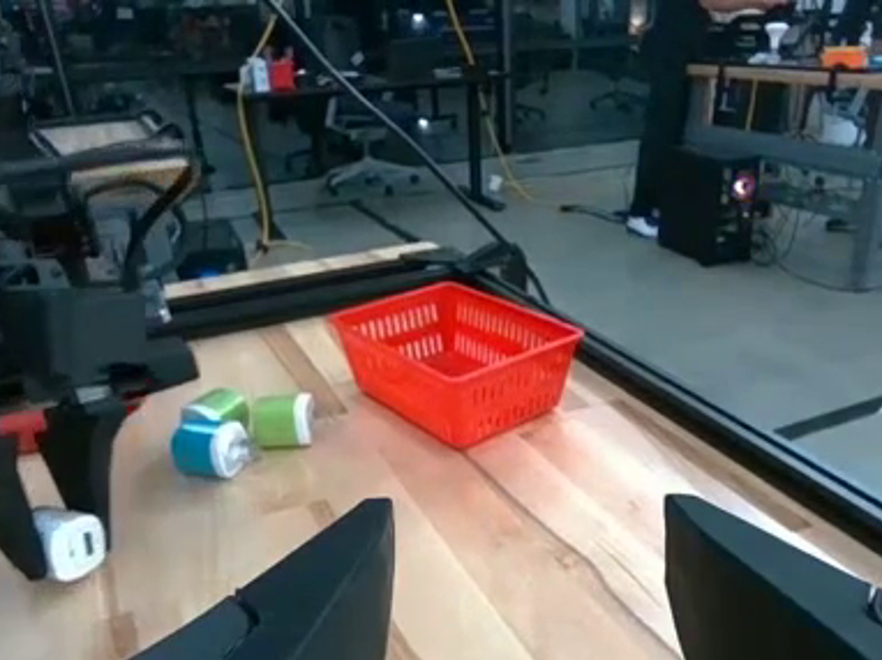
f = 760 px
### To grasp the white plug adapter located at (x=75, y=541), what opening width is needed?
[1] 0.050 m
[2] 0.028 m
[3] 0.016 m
2

